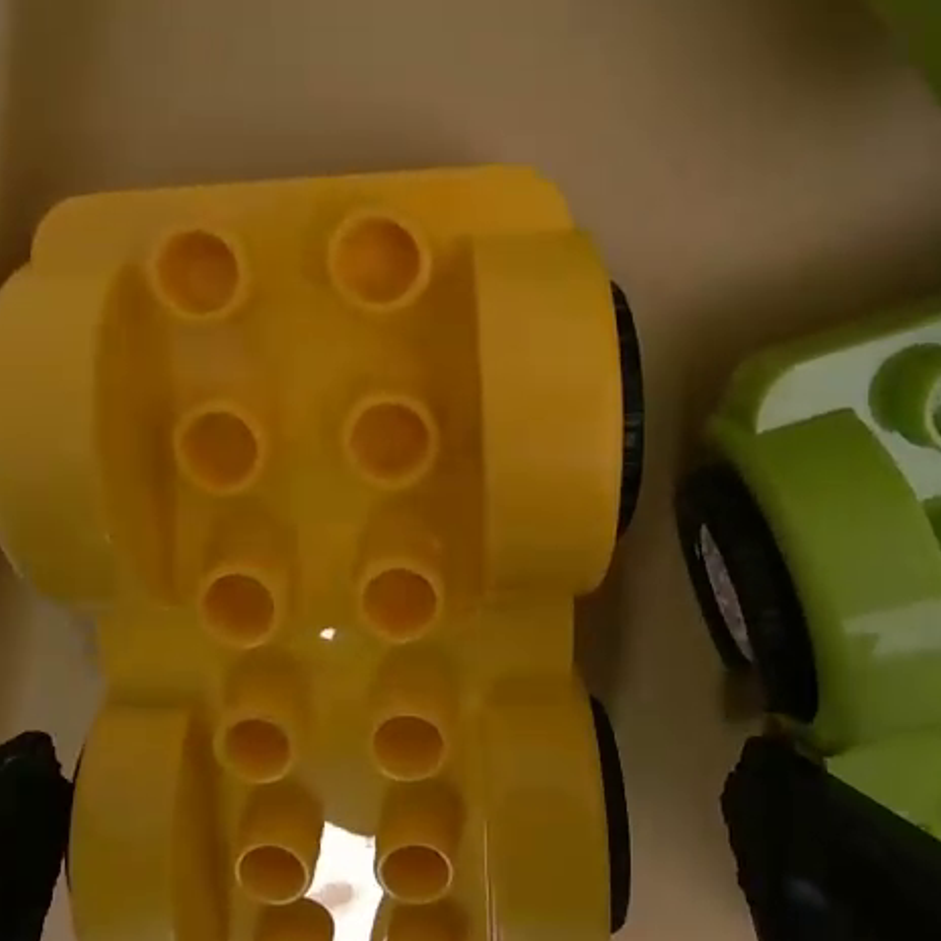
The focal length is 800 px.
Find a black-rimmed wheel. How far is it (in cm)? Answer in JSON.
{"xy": [749, 603], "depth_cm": 7.9}
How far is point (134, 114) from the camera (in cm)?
9.1
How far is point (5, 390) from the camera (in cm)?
6.8
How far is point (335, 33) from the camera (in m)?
0.088
